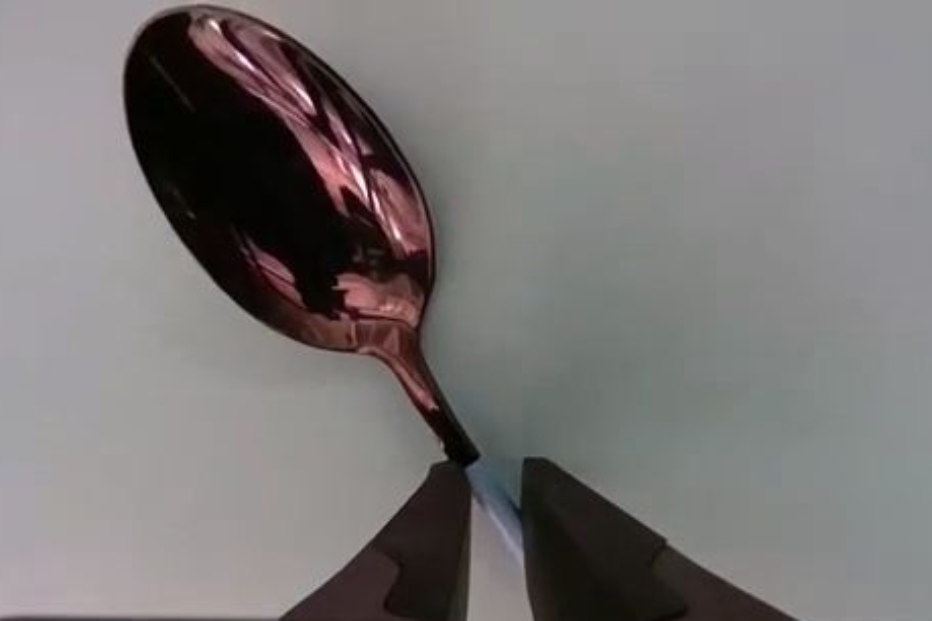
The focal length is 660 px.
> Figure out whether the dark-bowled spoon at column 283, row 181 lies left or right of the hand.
left
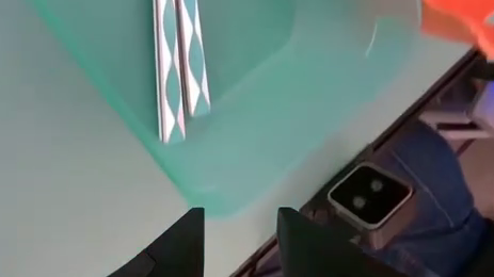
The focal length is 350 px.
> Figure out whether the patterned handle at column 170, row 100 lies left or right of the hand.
left
